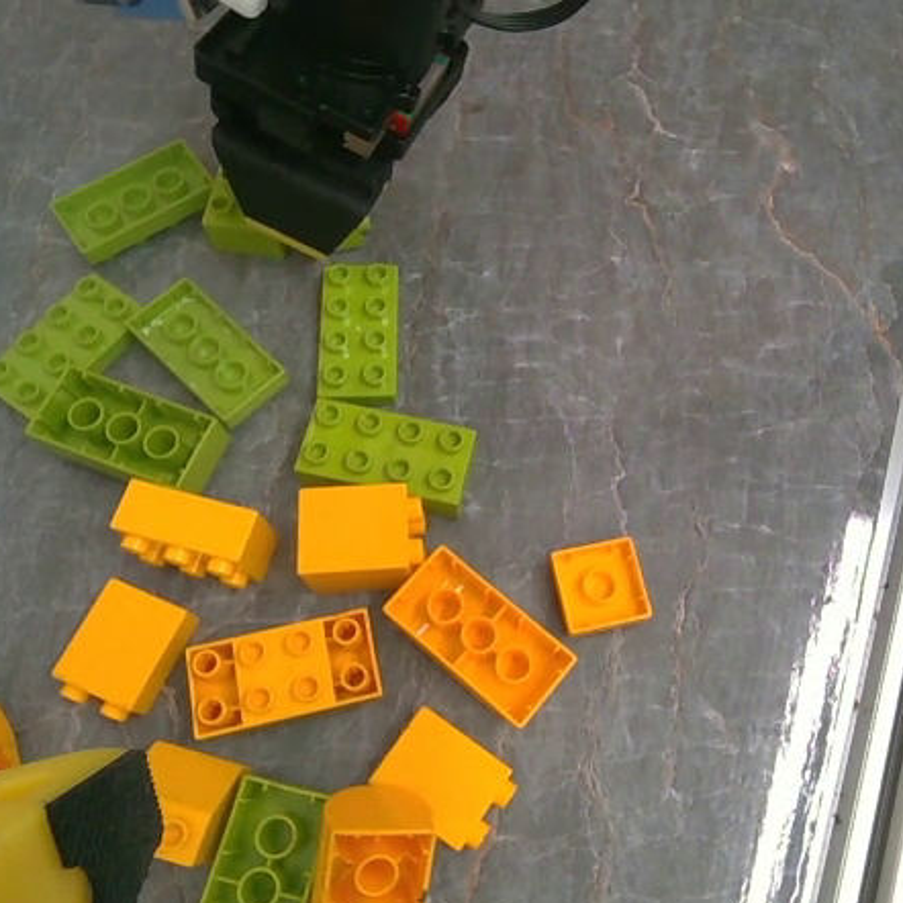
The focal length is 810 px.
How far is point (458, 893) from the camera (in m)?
0.27
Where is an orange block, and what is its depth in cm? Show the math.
Location: (315, 664)
Edge pixels: (190, 694), (375, 653)
Size in pixels = √((375 − 190)² + (694 − 653)²) = 189 px
Physical size ≈ 6.5 cm
Distance = focal length × physical size / size in pixels = 810 × 6.5 / 189 = 27.9 cm
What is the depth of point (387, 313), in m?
0.34
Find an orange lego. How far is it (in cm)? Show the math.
Location: (121, 654)
Edge pixels: (96, 698), (153, 596)
Size in pixels = √((153 − 96)² + (698 − 596)²) = 117 px
Physical size ≈ 3.8 cm
Distance = focal length × physical size / size in pixels = 810 × 3.8 / 117 = 26.3 cm
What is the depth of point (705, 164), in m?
0.39
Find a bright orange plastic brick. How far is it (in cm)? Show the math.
Location: (448, 607)
Edge pixels: (411, 577), (548, 694)
Size in pixels = √((548 − 411)² + (694 − 577)²) = 180 px
Physical size ≈ 6.4 cm
Distance = focal length × physical size / size in pixels = 810 × 6.4 / 180 = 28.8 cm
